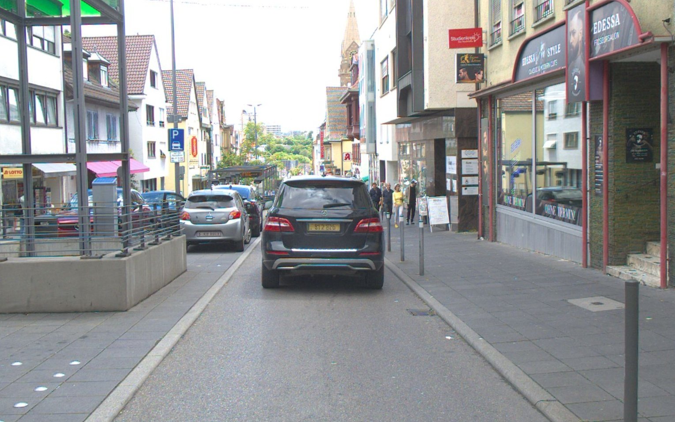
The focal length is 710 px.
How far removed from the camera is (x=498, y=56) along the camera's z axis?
1716 centimetres

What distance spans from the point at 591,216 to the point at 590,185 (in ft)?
1.92

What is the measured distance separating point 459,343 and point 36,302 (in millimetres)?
5115

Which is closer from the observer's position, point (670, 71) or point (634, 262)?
point (670, 71)

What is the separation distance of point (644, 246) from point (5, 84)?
26.8 metres

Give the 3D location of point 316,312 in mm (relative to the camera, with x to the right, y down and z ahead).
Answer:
(-265, 1235, 9102)

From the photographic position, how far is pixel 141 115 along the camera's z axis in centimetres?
5201

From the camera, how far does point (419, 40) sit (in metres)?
22.5

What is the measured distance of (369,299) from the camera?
10.3 meters

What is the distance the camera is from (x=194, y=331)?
25.2 ft

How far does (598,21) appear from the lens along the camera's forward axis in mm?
10726

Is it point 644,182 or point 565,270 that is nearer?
point 644,182

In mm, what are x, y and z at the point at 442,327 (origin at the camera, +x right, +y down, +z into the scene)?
(1186, 1256, 8175)

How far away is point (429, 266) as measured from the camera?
1377cm

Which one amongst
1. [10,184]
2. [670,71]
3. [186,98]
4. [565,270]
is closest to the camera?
[670,71]

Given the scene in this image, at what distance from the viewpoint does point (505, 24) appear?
16.5 m

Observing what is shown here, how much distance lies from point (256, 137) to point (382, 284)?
49273mm

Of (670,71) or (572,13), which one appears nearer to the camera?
(670,71)

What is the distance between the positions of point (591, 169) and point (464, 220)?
10335mm

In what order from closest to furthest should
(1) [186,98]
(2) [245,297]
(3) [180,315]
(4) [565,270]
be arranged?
(3) [180,315] < (2) [245,297] < (4) [565,270] < (1) [186,98]

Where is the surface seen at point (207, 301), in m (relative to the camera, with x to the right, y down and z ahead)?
(-1.77, 1.17, 9.72)

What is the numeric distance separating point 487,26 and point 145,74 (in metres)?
39.7

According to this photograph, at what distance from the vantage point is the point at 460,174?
22046 mm
